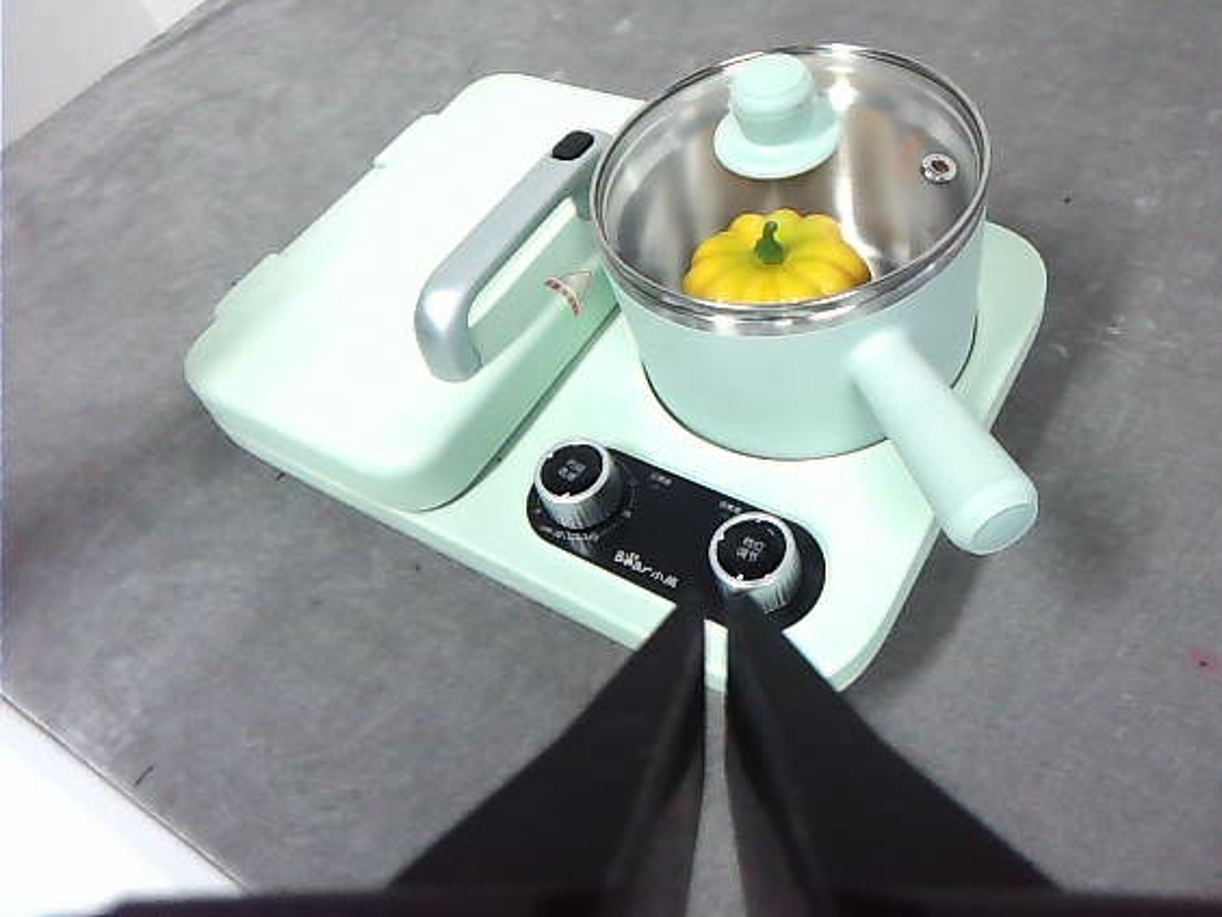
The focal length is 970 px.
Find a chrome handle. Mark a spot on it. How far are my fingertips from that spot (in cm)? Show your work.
Where the fingertips would meet: at (718, 628), depth ≈ 12.3 cm
Chrome handle: at (486, 263), depth ≈ 41.4 cm
Ahead = object depth − fingertip depth = 41.4 − 12.3 = 29.1 cm
Right of the fingertips ≈ -9.6 cm
Down from the fingertips ≈ -8.5 cm
Distance = √(ahead² + right² + down²) = √(29.1² + (-9.6)² + (-8.5)²) = 31.8 cm
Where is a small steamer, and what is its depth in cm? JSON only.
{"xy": [802, 365], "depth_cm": 35.5}
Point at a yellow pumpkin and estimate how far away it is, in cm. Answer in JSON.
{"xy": [776, 263], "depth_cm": 39.4}
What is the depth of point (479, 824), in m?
0.074
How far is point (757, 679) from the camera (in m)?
0.096
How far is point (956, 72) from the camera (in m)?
0.634
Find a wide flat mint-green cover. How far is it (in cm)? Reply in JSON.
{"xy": [369, 341], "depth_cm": 44.2}
